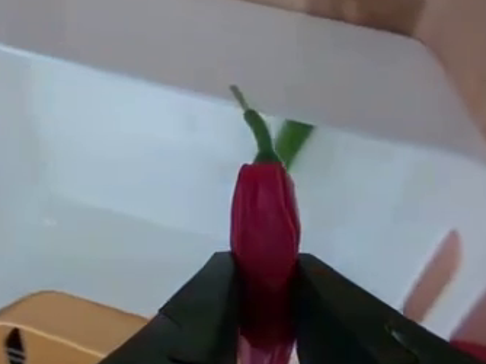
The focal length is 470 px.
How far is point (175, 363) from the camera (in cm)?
6.0
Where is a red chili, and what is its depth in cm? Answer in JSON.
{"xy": [264, 226], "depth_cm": 9.6}
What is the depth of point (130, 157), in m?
0.229
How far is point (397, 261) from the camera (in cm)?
19.4
